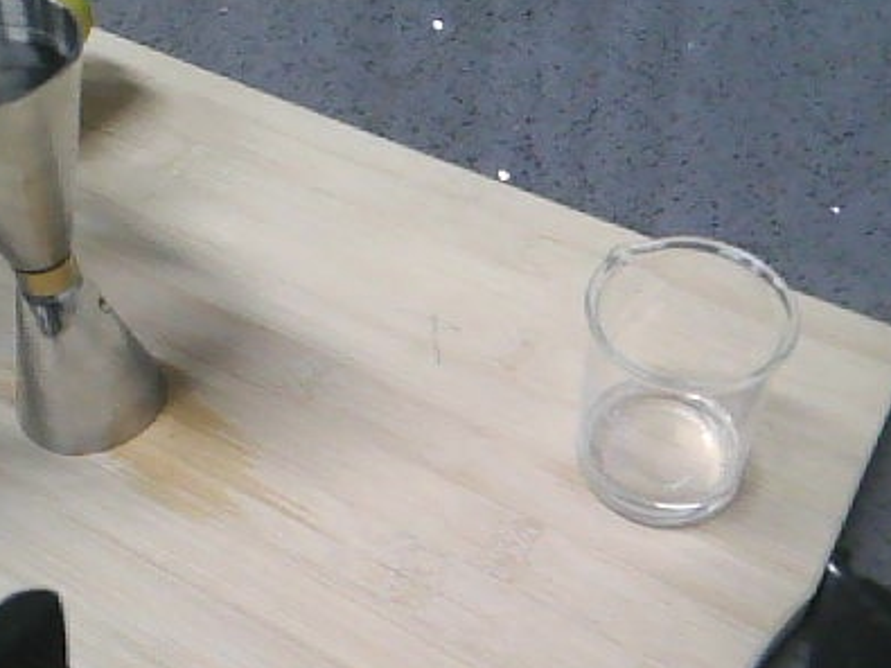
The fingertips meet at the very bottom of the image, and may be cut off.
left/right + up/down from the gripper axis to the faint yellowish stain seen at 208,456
left: 0.065 meters, then down: 0.060 meters

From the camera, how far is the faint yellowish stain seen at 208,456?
0.303 meters

